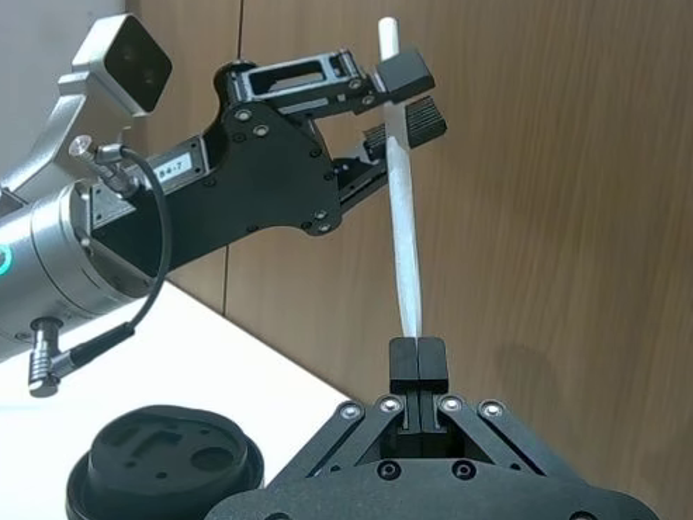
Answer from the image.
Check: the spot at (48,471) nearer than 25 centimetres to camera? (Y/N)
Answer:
N
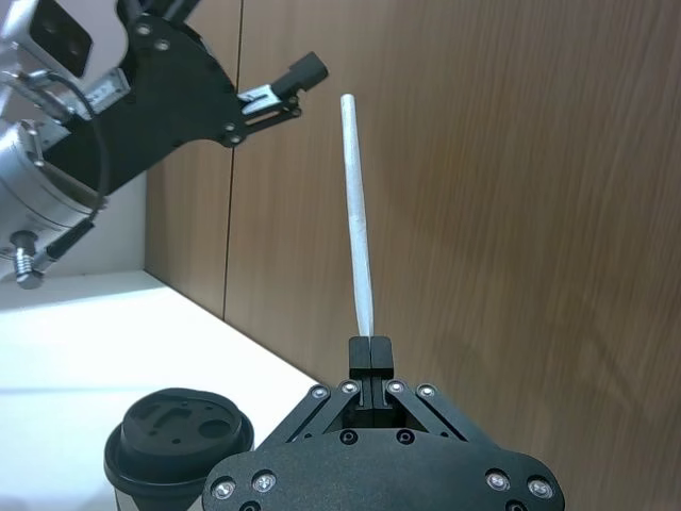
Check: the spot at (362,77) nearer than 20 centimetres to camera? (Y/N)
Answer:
N
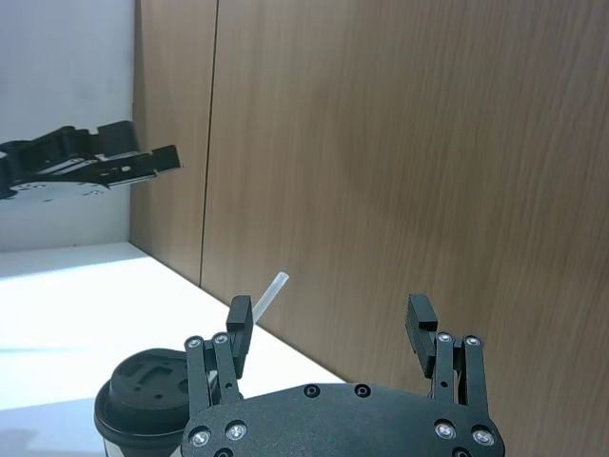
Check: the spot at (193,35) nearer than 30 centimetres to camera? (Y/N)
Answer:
N
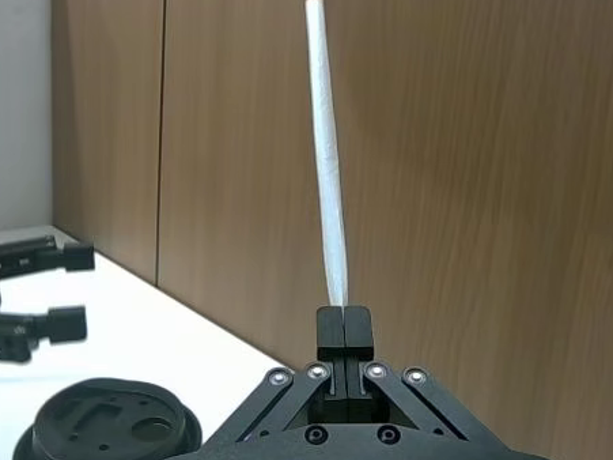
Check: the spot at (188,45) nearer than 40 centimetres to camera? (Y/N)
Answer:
N
